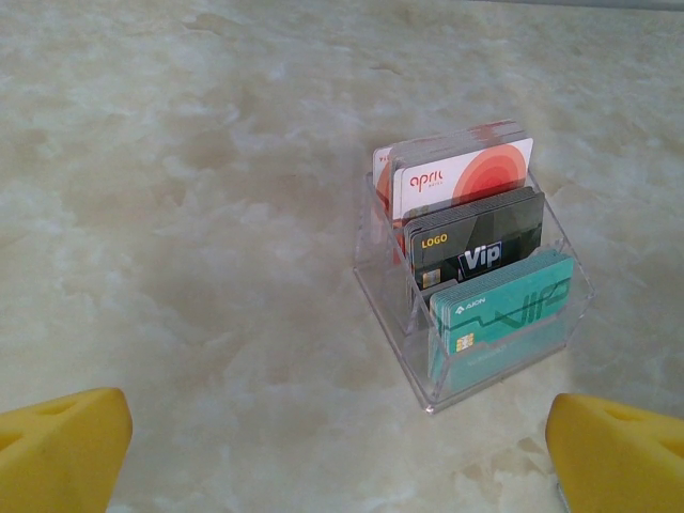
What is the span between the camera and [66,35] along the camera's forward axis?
1.047ft

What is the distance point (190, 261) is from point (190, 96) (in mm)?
140

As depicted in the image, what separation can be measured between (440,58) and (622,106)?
184 mm

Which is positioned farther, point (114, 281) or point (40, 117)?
point (40, 117)

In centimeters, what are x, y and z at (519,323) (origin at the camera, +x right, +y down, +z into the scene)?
(9.9, 3.4, 22.4)

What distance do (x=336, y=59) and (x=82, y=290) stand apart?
0.27 m

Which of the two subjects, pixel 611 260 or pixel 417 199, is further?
pixel 611 260

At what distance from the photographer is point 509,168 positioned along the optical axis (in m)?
0.23

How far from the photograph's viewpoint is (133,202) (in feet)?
0.84

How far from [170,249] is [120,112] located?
119 mm

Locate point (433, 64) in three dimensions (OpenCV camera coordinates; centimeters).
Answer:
(9.0, -17.8, 38.1)

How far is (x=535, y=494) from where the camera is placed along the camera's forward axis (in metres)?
0.21

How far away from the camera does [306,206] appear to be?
0.913ft

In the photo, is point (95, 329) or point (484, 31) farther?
point (484, 31)

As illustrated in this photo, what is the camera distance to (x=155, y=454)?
0.19 metres

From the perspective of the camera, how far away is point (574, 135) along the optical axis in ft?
1.20

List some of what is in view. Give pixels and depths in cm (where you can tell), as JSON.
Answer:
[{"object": "counter", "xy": [161, 161], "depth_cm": 27.6}, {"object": "clear stand", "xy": [376, 286]}]

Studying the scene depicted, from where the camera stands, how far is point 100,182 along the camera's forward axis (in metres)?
0.26
